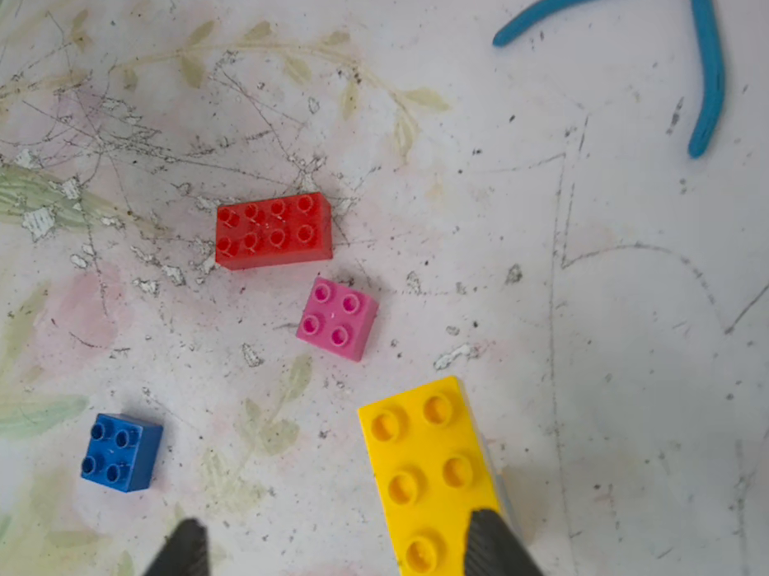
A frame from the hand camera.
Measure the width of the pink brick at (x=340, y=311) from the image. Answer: 1.4 inches.
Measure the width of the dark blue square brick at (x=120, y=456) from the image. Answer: 1.4 inches.
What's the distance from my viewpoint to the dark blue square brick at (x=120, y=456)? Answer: 11.6 inches.
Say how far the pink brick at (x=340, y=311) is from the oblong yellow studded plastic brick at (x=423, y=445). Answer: 4.8 inches.
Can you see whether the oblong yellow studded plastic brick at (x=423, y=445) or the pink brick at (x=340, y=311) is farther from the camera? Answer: The pink brick.
